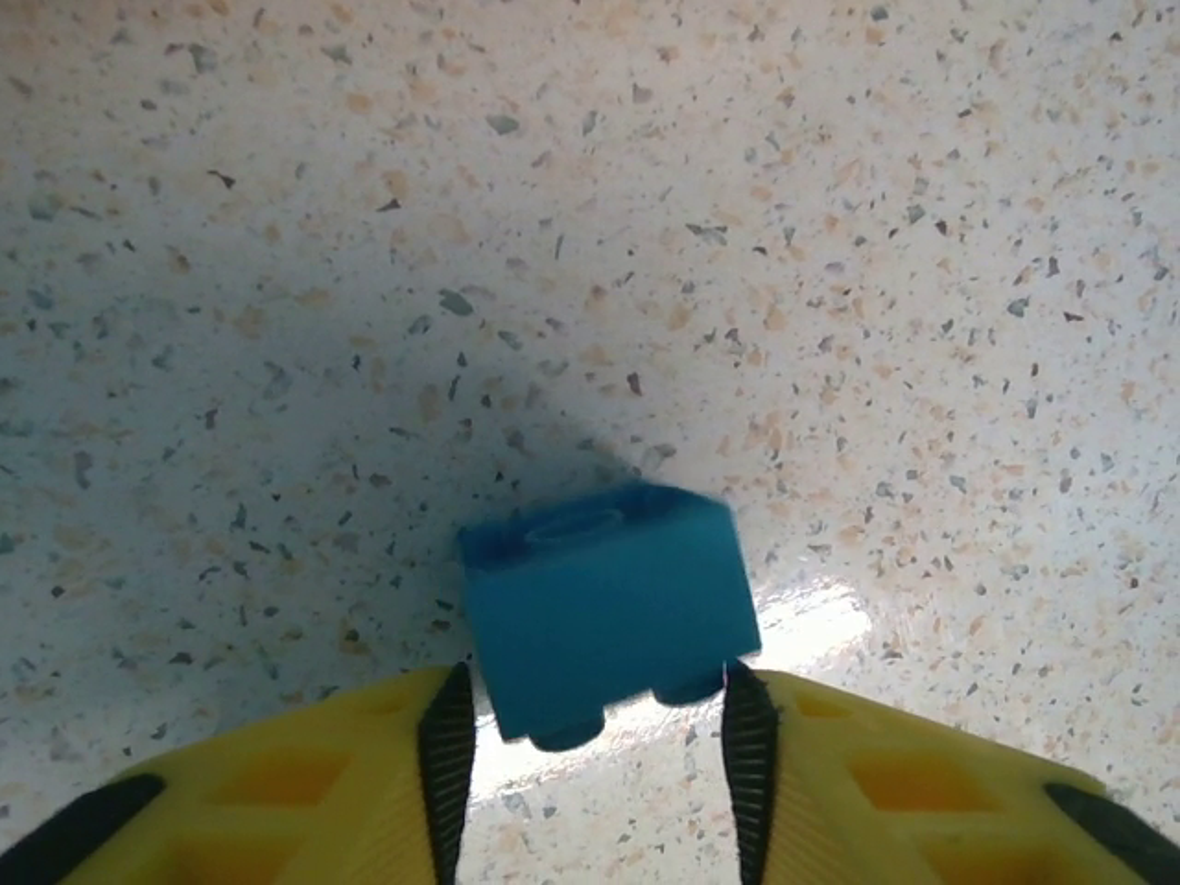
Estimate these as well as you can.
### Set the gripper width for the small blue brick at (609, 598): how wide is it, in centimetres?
roughly 3.3 cm

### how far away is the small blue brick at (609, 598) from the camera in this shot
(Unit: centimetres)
roughly 8.3 cm

